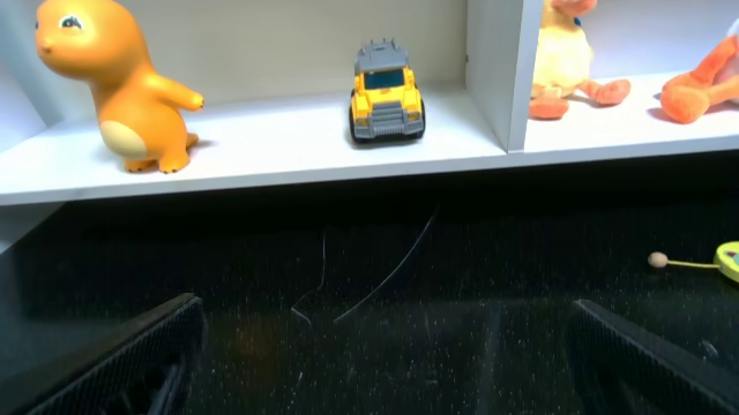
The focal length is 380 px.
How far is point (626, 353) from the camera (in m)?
0.075
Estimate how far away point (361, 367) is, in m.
0.257
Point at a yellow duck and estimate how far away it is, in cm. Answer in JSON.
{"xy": [562, 50], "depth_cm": 33.3}
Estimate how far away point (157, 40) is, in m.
0.438
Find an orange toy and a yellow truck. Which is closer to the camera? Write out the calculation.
Orange toy: pixel (90, 42), depth ~ 25.5 cm
Yellow truck: pixel (388, 110), depth ~ 29.6 cm
Depths: 25.5 < 29.6
Closer to the camera: orange toy
